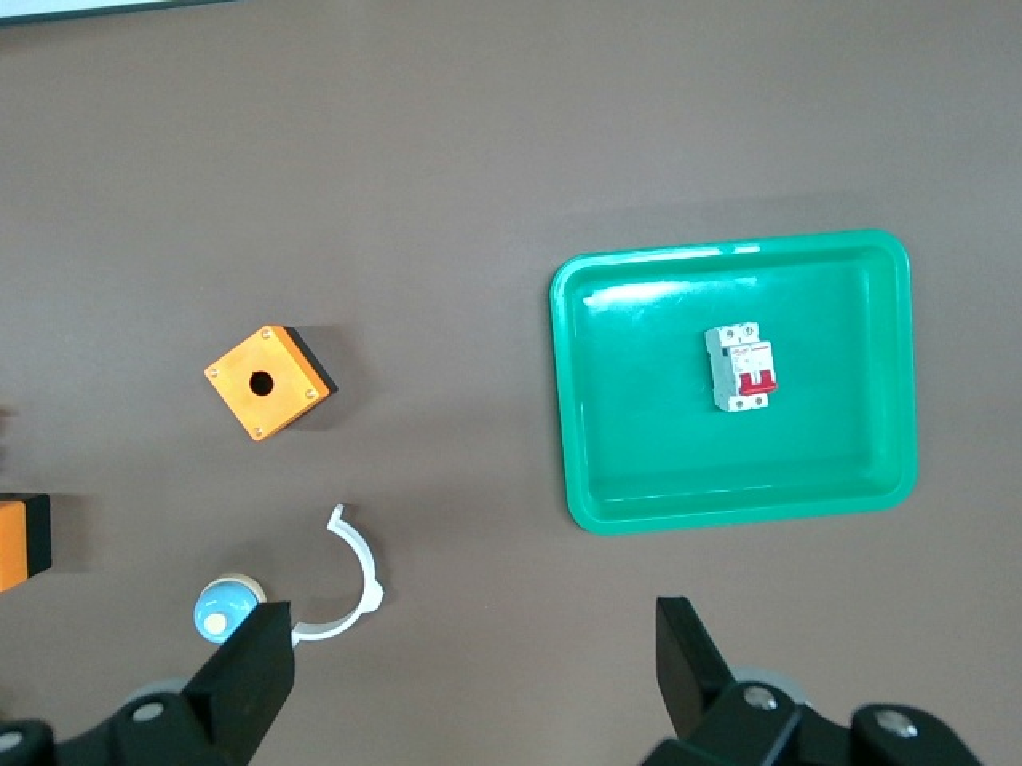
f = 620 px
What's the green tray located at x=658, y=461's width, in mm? 329 mm
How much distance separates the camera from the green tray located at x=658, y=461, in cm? 60.7 cm
